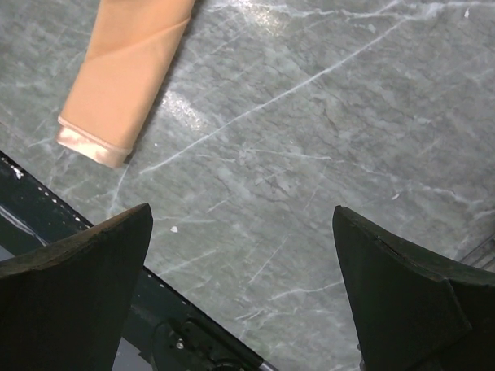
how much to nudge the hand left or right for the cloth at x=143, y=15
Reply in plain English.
That's 0.106 m left.
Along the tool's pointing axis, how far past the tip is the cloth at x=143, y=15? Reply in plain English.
That'd be 0.244 m.
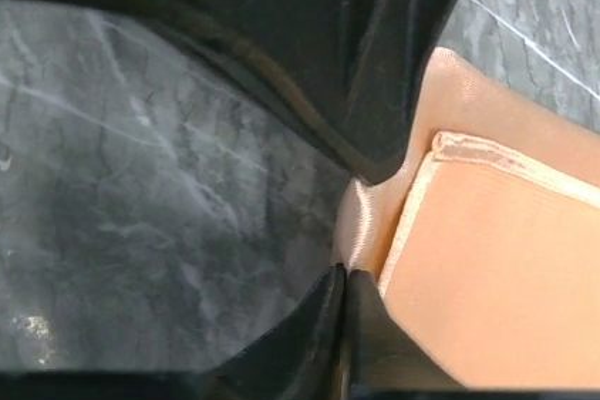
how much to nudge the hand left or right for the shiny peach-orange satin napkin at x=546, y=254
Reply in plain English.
That's 0.072 m right.
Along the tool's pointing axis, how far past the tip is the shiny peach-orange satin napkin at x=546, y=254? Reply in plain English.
That'd be 0.045 m.
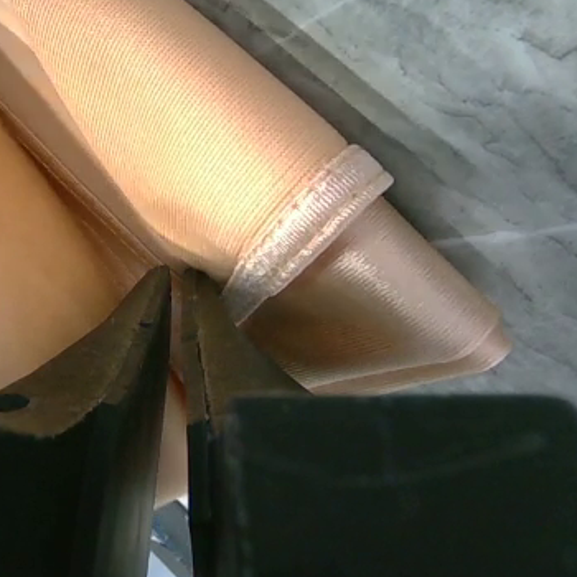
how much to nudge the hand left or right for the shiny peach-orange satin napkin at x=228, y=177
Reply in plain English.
That's 0.010 m right.
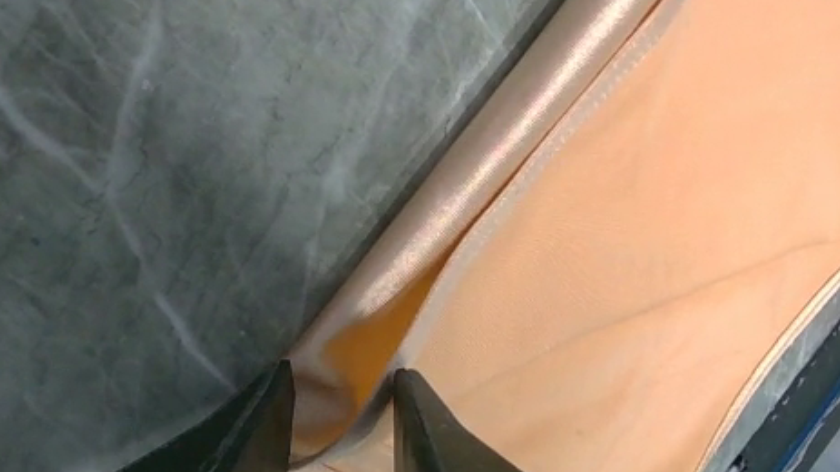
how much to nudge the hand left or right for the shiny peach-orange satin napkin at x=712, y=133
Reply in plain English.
That's 0.108 m right.
